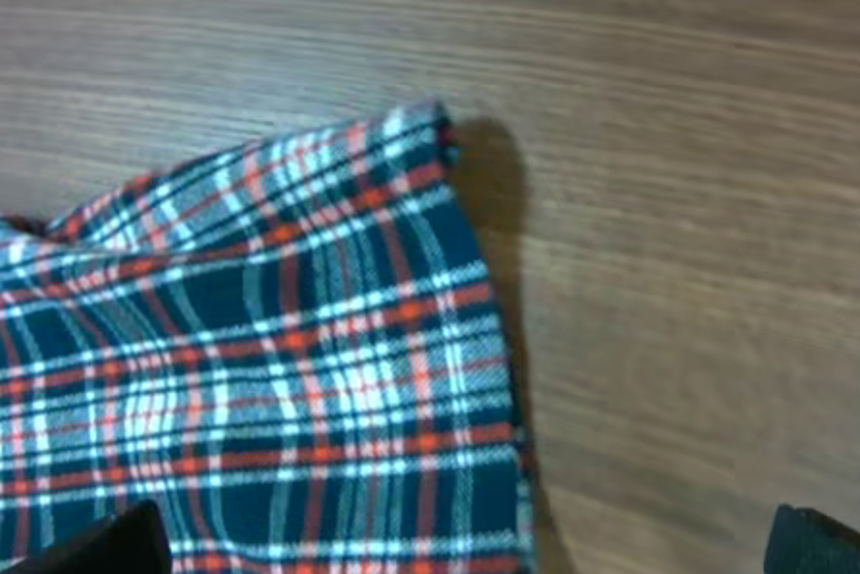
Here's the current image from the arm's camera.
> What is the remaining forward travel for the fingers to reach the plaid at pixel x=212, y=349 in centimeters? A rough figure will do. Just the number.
11
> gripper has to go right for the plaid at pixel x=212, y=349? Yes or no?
No
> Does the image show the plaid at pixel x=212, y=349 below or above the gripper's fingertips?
Above
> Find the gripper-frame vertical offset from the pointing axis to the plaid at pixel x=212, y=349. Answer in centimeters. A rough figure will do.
down by 3
